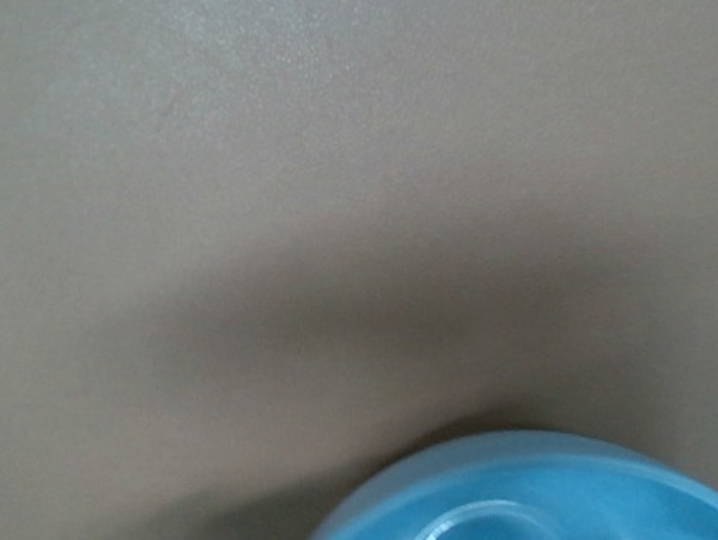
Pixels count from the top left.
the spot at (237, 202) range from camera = 171 mm
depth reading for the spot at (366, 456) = 183 mm
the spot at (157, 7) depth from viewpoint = 163 mm
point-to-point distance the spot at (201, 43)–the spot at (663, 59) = 112 mm
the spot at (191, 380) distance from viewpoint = 179 mm
